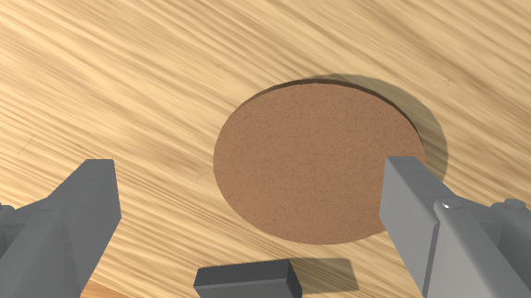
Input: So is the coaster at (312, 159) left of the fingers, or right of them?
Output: right
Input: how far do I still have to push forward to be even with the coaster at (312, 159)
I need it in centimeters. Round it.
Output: ~5 cm
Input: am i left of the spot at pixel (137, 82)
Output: no
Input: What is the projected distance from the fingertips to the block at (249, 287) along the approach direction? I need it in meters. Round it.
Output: ~0.07 m
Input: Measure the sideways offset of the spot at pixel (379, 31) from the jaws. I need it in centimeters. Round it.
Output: right by 5 cm
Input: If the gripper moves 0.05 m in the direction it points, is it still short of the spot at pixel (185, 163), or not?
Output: yes
